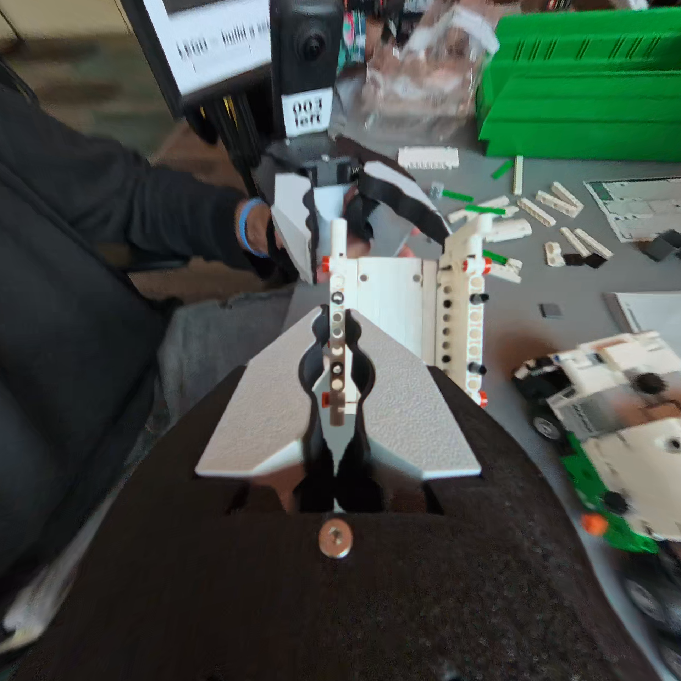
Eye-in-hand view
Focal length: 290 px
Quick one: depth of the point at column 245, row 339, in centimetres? That's 48.1 centimetres.
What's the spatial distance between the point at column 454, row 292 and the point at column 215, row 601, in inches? I get 5.8 inches.
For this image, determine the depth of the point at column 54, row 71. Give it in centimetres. Estimated at 274.0 centimetres.
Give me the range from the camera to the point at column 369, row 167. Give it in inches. It's about 8.4 inches away.
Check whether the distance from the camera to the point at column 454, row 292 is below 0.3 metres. yes
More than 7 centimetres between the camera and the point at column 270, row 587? no
